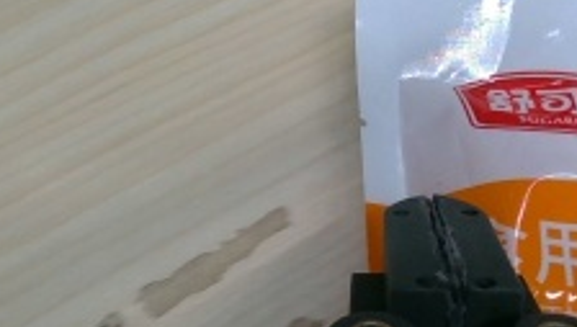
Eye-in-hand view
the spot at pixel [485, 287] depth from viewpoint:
7.6 centimeters
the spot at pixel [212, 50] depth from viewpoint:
16.6 centimeters
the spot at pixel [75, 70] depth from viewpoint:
17.1 centimeters
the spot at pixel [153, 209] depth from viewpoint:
14.7 centimeters
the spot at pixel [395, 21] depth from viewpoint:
14.3 centimeters
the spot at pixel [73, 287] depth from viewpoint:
14.2 centimeters
